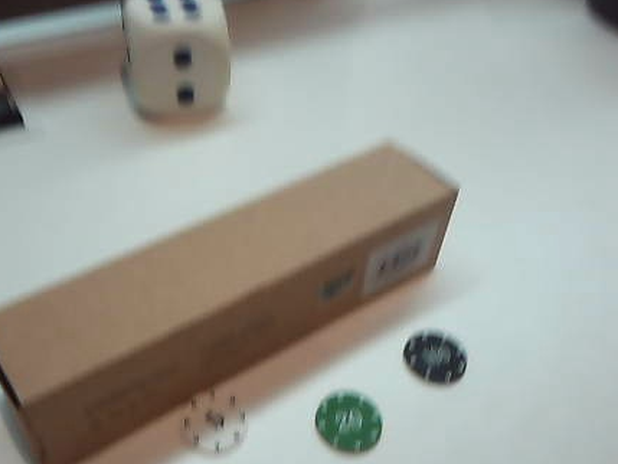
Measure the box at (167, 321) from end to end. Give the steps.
Real size ≈ 28.8 cm
Endpoints: (10, 397), (452, 186)
Size in the image = sqrt((452 - 10)^2 + (397 - 186)^2) = 490 px
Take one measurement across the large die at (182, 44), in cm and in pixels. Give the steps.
Real size ≈ 8.3 cm
Endpoints: (127, 47), (229, 42)
Size in the image = sqrt((229 - 127)^2 + (47 - 42)^2) = 102 px
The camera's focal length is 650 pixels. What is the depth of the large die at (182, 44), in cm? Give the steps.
Depth = focal length * real size / size in the image = 650 * 8.3 / 102 = 52.9 cm
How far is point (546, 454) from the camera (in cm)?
37.2
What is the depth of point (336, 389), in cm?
39.6
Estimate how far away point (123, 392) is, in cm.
34.1
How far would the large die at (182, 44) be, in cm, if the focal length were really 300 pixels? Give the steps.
Depth = focal length * real size / size in the image = 300 * 8.3 / 102 = 24.4 cm
